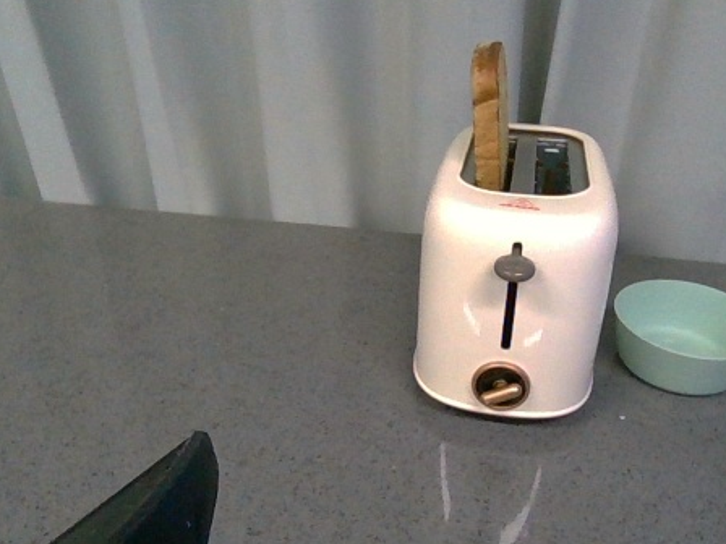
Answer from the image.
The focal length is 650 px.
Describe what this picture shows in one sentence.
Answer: A cream-colored toaster with a slice of bread sticking out of it stands on a speckled gray surface beside a light green bowl, with a pale curtain behind and a dark gripper part at the lower left.
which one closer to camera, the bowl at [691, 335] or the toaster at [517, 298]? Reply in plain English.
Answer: Of the bowl at [691, 335] and the toaster at [517, 298], nearest the camera position is the toaster.
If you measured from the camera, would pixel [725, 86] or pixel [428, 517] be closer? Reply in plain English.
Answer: Of pixel [725, 86] and pixel [428, 517], nearest the camera position is pixel [428, 517].
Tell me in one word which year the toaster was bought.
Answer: Unknown
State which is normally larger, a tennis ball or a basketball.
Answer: A basketball is normally larger than a tennis ball.
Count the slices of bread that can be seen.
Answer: One slice
